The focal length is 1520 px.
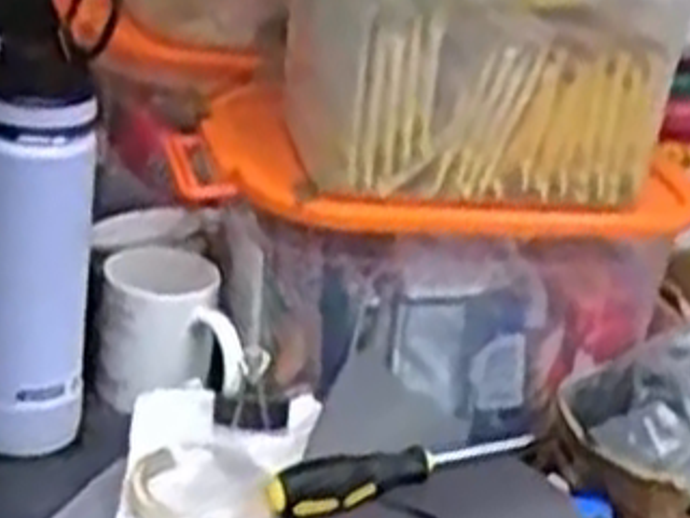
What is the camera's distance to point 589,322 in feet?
3.52

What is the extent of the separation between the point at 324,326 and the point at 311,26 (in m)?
0.21

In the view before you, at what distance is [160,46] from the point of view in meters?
1.15

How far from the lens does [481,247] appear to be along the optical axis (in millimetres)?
1005

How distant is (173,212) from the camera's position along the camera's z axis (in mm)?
1165

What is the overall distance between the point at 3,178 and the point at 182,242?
9.53 inches

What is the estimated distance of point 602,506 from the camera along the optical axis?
0.97m

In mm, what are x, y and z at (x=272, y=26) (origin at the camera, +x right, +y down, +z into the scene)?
(-53, -170, 1130)

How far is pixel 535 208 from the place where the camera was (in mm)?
1002

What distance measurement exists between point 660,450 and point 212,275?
352mm

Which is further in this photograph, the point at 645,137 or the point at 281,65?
the point at 281,65

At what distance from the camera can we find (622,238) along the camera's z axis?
1.04 metres

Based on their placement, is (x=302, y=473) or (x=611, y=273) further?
(x=611, y=273)

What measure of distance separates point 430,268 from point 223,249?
7.99 inches

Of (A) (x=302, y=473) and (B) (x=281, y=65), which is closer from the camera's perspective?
(A) (x=302, y=473)

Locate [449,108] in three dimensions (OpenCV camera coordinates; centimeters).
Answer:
(6.6, -9.5, 96.5)

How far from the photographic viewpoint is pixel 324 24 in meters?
1.02

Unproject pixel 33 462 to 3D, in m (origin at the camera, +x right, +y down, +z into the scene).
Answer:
(-0.200, 0.131, 0.984)

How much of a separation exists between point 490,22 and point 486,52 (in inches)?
0.73

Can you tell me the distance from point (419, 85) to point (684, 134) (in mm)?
442

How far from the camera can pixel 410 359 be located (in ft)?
3.38
